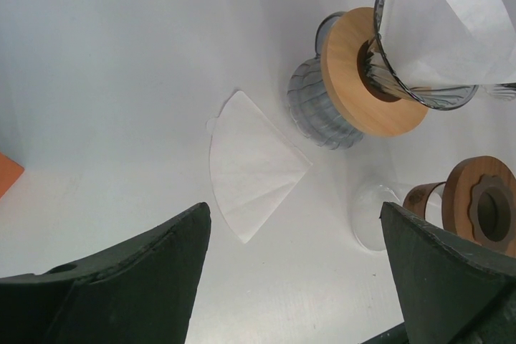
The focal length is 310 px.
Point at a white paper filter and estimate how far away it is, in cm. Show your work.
Pixel: (258, 164)
Opposite edges: (213, 135), (279, 204)
Size in the image = √((279 − 213)² + (204 − 135)²) = 95 px
Actual size ≈ 9.9 cm
Distance from the camera = focal length × actual size / size in the image = 310 × 9.9 / 95 = 32.3 cm
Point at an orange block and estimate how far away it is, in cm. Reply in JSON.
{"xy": [7, 168], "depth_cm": 21.7}
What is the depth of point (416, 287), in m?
0.106
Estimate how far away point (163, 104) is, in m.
0.294
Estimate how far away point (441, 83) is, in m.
0.239
